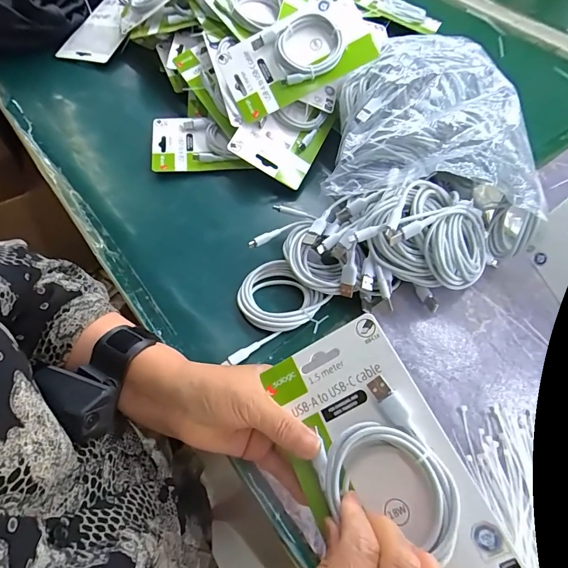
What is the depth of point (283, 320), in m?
0.378
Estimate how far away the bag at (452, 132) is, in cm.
42.0
